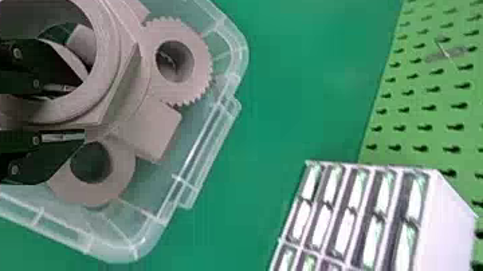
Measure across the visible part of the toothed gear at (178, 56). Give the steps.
Real span ≈ 10.1 cm
Edges: (176, 19), (182, 105)
Span in the image = √((182 - 176)² + (105 - 19)²) = 86 px
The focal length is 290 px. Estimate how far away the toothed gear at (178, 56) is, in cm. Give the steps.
Distance from the camera = focal length × real span / span in the image = 290 × 10.1 / 86 = 34.1 cm
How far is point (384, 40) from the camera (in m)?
0.788
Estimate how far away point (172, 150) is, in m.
0.330
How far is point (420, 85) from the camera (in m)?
0.667
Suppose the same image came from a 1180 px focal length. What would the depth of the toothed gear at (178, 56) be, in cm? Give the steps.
Distance from the camera = focal length × real span / span in the image = 1180 × 10.1 / 86 = 138.6 cm
